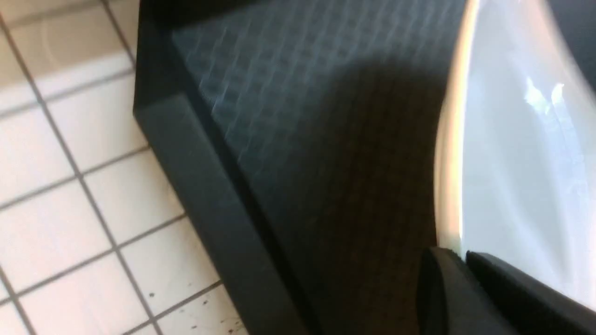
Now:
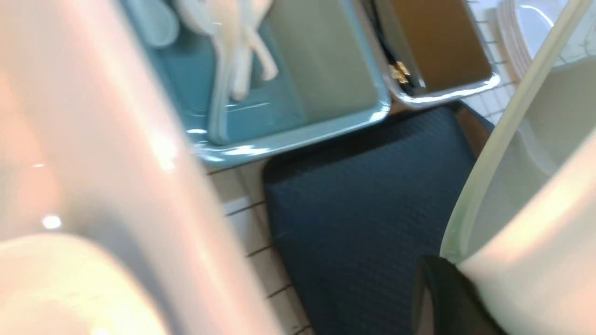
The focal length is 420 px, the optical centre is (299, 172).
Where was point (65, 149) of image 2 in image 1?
out of view
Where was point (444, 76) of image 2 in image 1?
out of view
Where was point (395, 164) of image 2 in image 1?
out of view
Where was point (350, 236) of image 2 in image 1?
[323, 119]
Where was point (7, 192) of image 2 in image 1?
out of view
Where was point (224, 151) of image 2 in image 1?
out of view
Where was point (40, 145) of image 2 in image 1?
out of view
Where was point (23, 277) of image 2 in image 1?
out of view
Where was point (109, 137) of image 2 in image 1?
out of view
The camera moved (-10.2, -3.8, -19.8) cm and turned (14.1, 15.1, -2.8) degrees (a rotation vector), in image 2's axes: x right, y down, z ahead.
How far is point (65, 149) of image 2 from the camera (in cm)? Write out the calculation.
In image 1: out of view, so can't triangulate
Depth ≈ 28.1 cm
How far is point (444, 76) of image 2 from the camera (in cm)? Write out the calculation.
In image 1: out of view, so can't triangulate
Depth ≈ 57.8 cm
